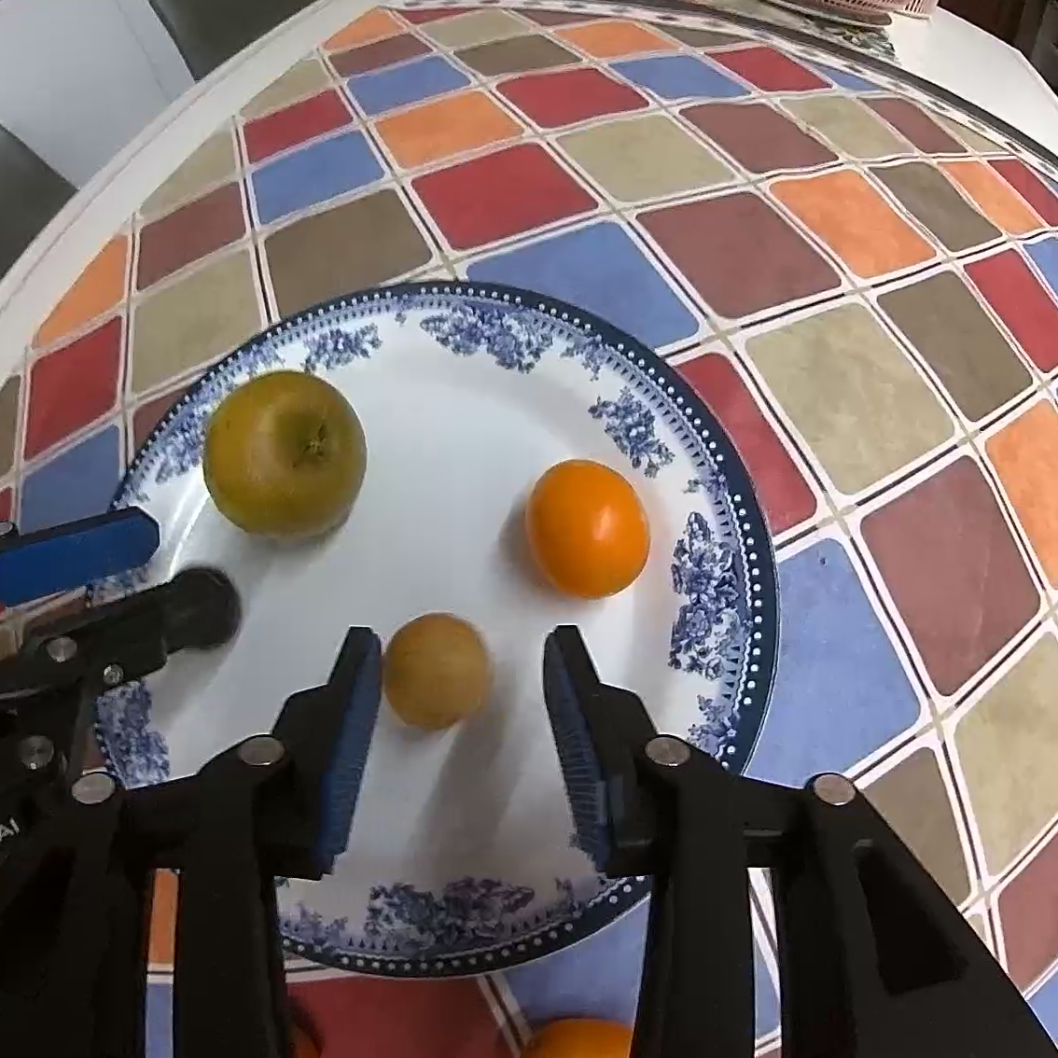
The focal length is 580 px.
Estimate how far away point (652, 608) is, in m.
0.148
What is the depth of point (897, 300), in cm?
18.2
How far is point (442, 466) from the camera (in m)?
0.179
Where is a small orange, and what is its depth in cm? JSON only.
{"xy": [585, 517], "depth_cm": 13.9}
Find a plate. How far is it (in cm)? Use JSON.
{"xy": [471, 387], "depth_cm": 18.7}
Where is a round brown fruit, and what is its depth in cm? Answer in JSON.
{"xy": [285, 441], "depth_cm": 14.7}
